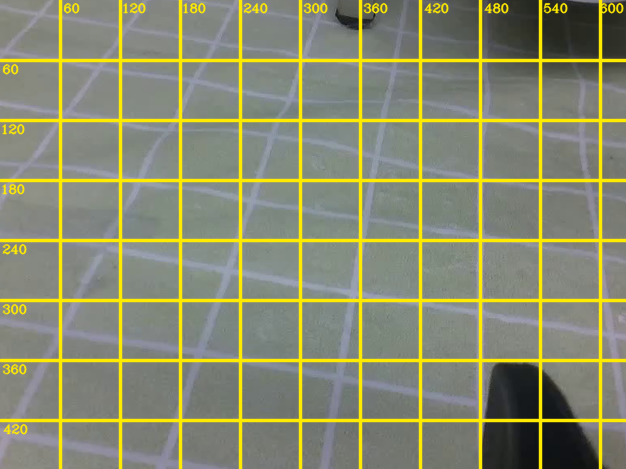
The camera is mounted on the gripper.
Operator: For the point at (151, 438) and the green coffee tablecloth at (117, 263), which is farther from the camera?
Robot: green coffee tablecloth at (117, 263)
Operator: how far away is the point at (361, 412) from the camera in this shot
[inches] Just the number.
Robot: 9.5
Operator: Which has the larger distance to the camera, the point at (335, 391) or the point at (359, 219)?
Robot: point at (359, 219)
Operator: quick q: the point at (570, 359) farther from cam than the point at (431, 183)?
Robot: nope
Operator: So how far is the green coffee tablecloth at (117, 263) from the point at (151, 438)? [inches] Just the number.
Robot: 3.0
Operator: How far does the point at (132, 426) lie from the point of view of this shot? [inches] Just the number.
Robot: 9.2
